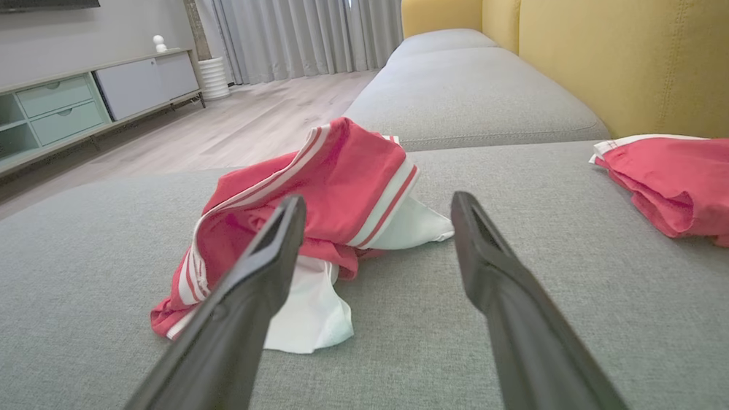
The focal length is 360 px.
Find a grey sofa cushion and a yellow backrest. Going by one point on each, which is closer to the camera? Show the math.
Grey sofa cushion: at (462, 97), depth ≈ 77.1 cm
Yellow backrest: at (679, 13), depth ≈ 50.3 cm
Depths: 50.3 < 77.1
Answer: yellow backrest
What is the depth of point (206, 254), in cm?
25.2
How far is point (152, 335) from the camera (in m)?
0.253
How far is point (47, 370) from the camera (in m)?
0.240
